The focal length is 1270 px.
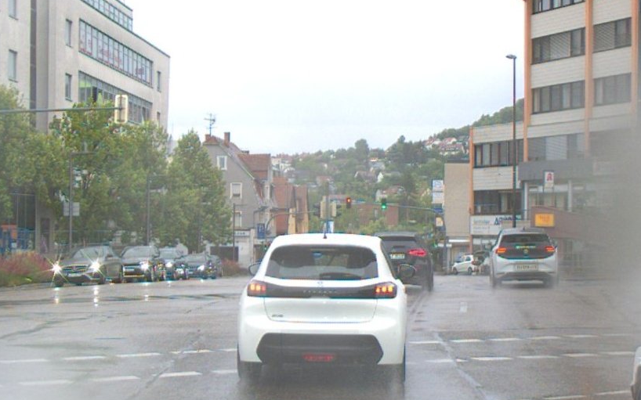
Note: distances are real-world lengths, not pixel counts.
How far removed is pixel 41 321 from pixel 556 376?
402 inches

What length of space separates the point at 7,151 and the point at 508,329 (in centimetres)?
4547

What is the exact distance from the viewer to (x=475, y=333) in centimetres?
1863

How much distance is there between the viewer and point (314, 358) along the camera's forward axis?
1170 centimetres

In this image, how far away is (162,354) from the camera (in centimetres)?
1515

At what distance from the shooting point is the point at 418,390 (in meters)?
11.8

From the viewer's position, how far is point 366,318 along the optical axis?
11.8 meters

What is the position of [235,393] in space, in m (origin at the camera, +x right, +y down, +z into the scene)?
(-0.78, 1.69, 11.60)

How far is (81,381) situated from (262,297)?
205 centimetres

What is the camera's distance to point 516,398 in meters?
11.8

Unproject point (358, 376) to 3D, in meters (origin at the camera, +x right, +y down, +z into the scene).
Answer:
(0.35, 1.56, 11.70)

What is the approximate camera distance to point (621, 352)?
1616 centimetres

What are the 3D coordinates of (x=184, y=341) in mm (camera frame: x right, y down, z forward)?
(-1823, 1813, 16969)

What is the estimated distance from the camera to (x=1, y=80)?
239 feet

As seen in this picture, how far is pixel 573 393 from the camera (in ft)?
40.1
